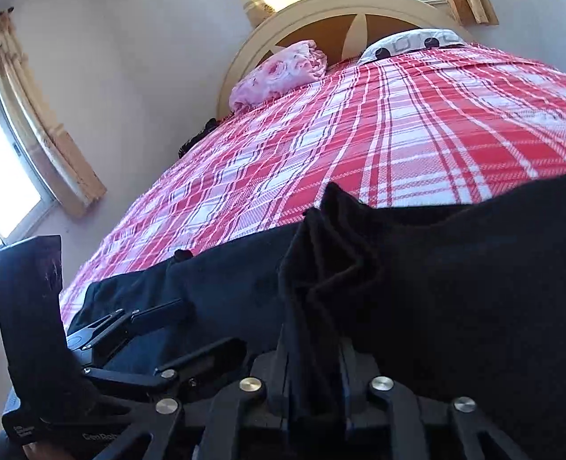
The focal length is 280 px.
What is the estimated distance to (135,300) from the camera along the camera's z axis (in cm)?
27.8

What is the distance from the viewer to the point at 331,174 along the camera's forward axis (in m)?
0.258

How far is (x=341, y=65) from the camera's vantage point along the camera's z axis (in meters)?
1.425

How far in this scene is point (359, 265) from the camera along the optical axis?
0.113 metres

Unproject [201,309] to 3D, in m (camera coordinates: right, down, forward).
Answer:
(-0.063, 0.060, 0.198)

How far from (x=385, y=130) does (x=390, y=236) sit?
0.264 meters

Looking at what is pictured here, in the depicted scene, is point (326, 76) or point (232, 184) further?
point (326, 76)

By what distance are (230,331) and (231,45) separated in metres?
2.078

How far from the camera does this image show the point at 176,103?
201.4 centimetres

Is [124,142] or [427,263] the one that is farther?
[124,142]

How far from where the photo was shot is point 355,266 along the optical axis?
0.371 feet

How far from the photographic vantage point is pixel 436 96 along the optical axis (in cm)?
40.7

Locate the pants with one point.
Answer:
[507, 291]

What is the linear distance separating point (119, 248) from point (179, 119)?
1.889 m

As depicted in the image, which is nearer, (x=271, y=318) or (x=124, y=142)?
(x=271, y=318)

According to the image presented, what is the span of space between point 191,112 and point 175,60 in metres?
0.485

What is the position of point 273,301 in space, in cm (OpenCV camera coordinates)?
(-0.6, 4.2, 16.0)

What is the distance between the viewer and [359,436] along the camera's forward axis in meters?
0.054
